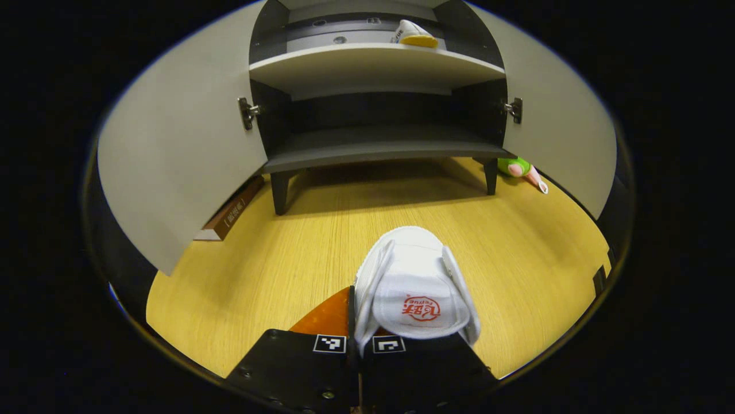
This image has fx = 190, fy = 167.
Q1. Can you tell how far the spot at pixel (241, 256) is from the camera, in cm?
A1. ~23.2 cm

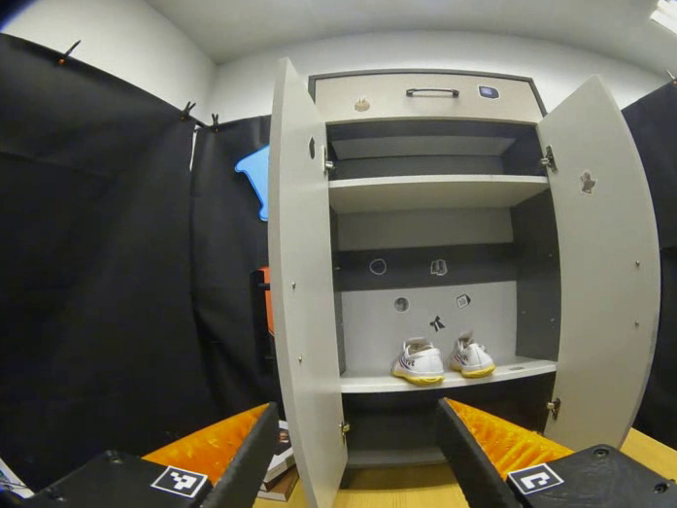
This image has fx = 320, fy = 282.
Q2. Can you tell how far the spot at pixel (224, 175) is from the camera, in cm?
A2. ~110.3 cm

